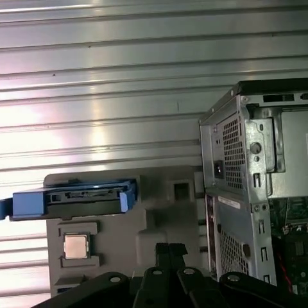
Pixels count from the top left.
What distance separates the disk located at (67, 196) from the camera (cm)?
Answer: Around 22.0cm.
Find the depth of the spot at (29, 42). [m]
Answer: Around 0.386m.
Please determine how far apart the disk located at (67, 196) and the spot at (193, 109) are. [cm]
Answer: Around 23.8cm.
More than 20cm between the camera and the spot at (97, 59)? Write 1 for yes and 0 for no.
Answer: 1
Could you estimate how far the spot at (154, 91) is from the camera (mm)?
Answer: Around 387mm.
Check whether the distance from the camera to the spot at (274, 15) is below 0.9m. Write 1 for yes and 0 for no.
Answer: 1
